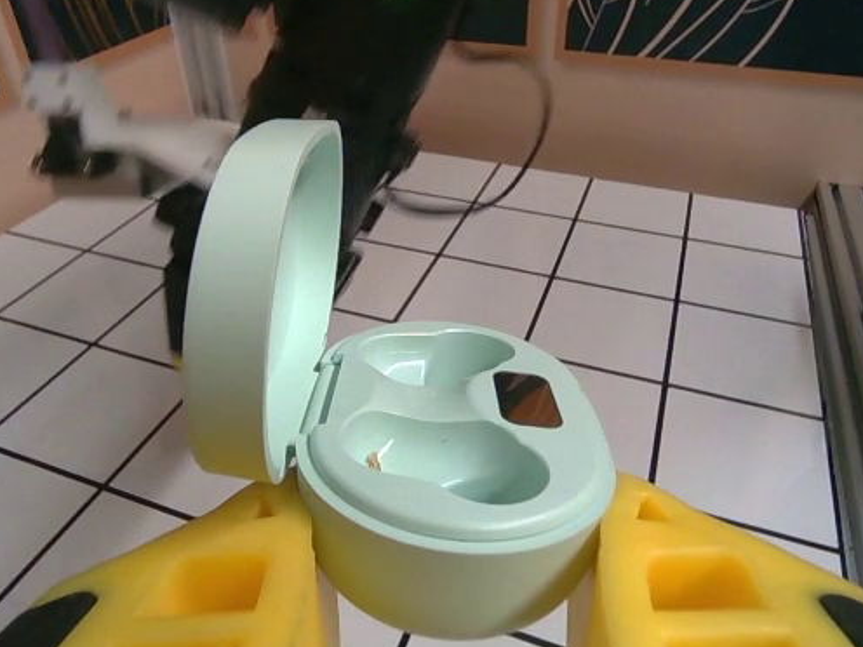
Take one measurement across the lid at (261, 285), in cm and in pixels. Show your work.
Physical size ≈ 4.0 cm
Edges: (234, 475), (286, 122)
Apparent size = √((286 − 234)² + (475 − 122)²) = 357 px
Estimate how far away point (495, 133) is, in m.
0.801
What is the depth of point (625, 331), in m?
0.512
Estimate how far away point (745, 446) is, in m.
0.420
